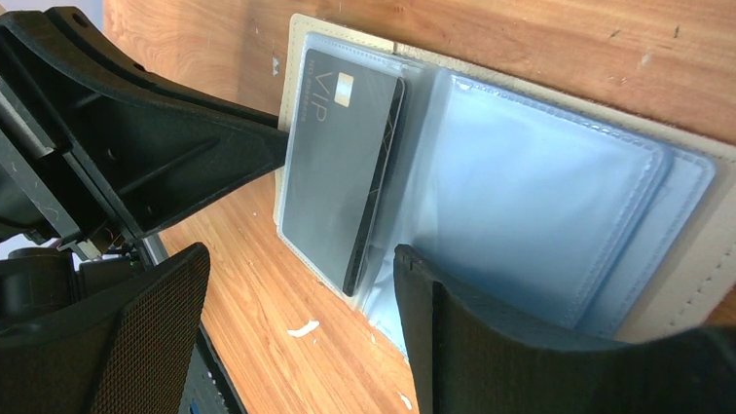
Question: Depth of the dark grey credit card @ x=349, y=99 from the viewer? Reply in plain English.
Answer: I'd estimate 14.9 centimeters.

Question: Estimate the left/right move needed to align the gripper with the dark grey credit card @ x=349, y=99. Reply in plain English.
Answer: About 1.7 centimeters to the right, I think.

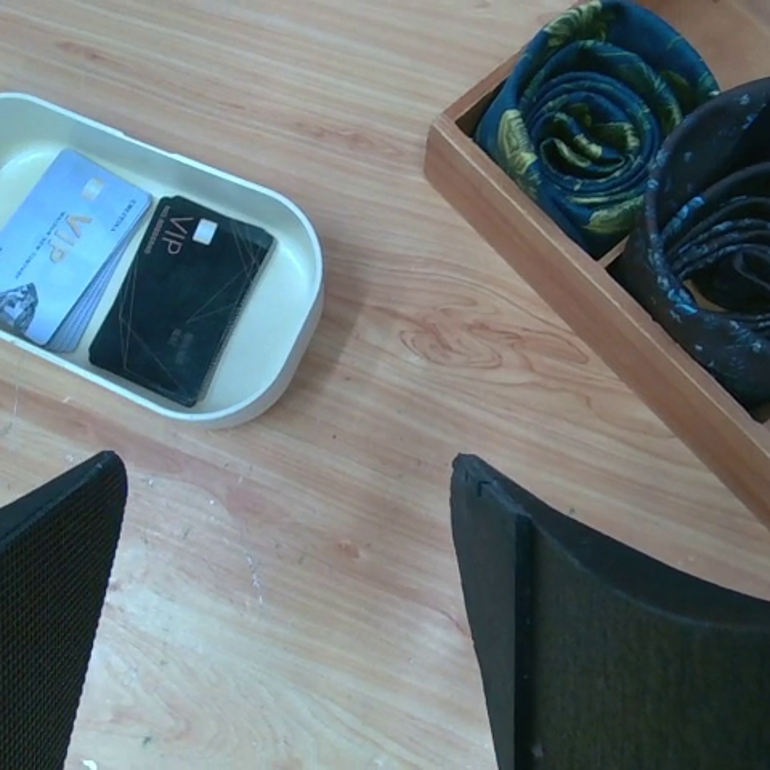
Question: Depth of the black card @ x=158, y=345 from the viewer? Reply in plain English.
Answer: I'd estimate 31.0 centimeters.

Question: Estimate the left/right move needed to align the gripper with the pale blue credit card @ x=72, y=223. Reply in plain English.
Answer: About 10.8 centimeters to the left, I think.

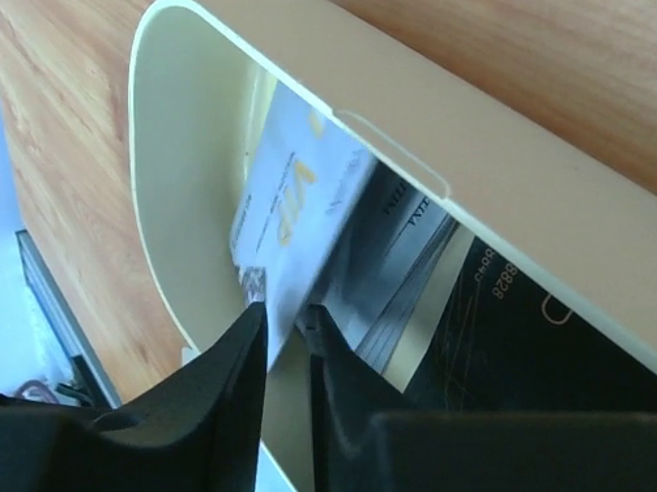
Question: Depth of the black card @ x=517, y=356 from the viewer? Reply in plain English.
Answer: I'd estimate 11.6 centimeters.

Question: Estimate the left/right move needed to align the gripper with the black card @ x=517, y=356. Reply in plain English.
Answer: About 4.9 centimeters to the right, I think.

